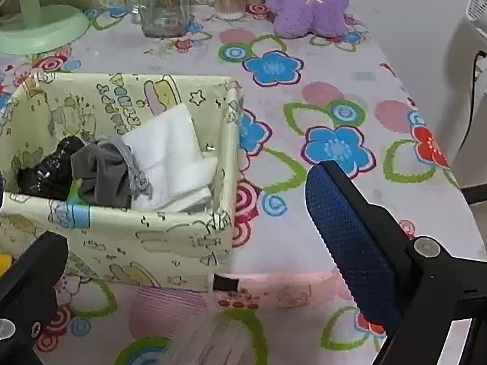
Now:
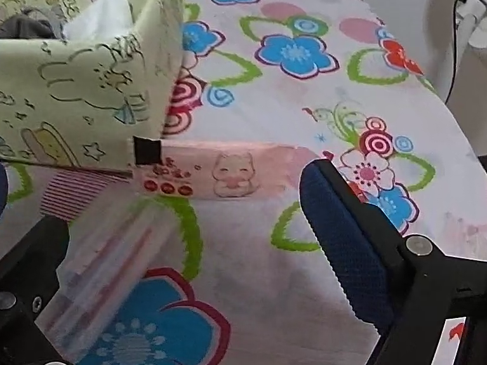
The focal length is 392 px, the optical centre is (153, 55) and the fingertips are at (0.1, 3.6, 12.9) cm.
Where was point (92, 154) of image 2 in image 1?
[174, 281]
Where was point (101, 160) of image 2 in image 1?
[181, 285]
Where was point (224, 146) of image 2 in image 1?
[288, 279]
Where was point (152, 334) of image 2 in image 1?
out of view
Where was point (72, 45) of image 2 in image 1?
[168, 219]
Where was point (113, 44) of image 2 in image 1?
[208, 221]
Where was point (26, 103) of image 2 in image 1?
[118, 250]
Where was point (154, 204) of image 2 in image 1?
[230, 324]
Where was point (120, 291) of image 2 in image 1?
out of view
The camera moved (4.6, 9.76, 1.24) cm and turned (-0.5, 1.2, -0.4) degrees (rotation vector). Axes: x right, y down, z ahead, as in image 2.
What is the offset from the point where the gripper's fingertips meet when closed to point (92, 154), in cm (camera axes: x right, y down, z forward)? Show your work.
In image 1: (174, 281)
Lens distortion: too large to triangulate
Depth ≈ 23.4 cm
Right of the camera ≈ -3.7 cm
Down from the camera ≈ 6.1 cm
From the fingertips = (right, down, depth) − fingertips = (-3.7, 6.1, 23.4) − (0.1, 3.6, 12.9) = (-3.8, 2.5, 10.5) cm
Would closing now pinch that exact spot? no
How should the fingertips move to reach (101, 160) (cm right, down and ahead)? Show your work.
In image 1: (181, 285)
Lens distortion: too large to triangulate
Depth ≈ 23.6 cm
Right of the camera ≈ -3.2 cm
Down from the camera ≈ 6.5 cm
From the fingertips = (right, down, depth) − fingertips = (-3.2, 6.5, 23.6) − (0.1, 3.6, 12.9) = (-3.3, 2.9, 10.7) cm
Would closing now pinch that exact spot? no
